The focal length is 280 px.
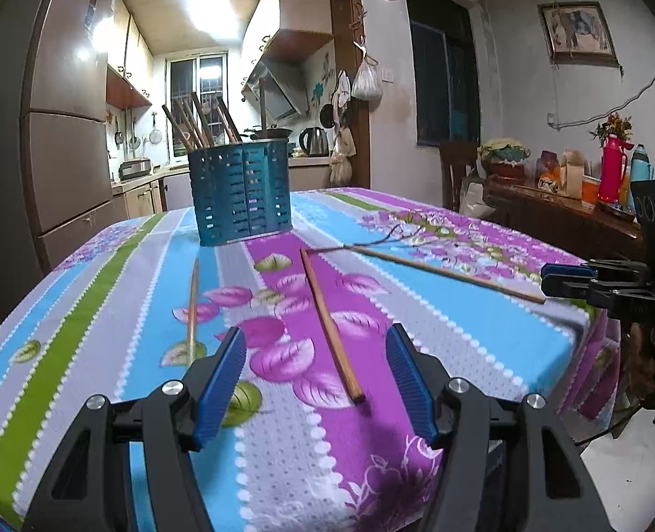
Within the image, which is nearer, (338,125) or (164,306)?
(164,306)

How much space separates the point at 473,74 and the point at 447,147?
86.7 centimetres

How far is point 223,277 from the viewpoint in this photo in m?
0.276

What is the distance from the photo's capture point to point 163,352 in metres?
0.166

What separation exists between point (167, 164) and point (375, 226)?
10.780 ft

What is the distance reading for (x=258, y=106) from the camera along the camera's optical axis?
2.858 meters

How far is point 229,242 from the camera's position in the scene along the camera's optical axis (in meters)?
0.375

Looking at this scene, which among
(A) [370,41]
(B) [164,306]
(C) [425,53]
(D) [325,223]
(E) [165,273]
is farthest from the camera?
(C) [425,53]

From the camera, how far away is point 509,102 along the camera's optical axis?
1635 mm

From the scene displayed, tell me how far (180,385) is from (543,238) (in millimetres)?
1042

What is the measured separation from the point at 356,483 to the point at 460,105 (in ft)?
7.624

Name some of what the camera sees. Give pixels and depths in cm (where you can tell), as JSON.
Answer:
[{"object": "cluttered sideboard", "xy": [566, 208]}, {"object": "blue slotted utensil holder", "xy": [244, 192], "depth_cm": 36.8}, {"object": "chair", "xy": [457, 167], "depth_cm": 170.1}]

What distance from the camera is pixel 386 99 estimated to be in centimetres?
136.3

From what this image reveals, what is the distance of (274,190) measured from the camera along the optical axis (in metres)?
0.390

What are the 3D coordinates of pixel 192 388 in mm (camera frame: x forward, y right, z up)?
(72, -41, -37)

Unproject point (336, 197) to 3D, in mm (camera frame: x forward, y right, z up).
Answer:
(683, 22, 170)

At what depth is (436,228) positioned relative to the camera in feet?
1.324

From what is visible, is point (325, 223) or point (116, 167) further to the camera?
point (116, 167)
